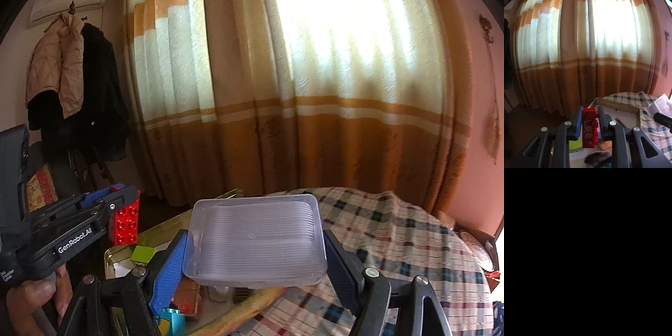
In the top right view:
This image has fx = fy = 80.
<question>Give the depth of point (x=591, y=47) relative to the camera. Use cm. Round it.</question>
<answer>61 centimeters</answer>
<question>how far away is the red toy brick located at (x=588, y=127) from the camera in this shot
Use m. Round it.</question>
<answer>0.09 meters</answer>
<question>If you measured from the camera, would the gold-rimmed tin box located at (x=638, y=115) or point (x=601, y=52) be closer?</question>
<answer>The gold-rimmed tin box located at (x=638, y=115)</answer>
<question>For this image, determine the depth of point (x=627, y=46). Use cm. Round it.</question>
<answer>58 centimeters</answer>
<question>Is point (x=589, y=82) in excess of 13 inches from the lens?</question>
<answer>Yes</answer>
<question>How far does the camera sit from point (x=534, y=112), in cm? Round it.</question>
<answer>103 centimeters</answer>
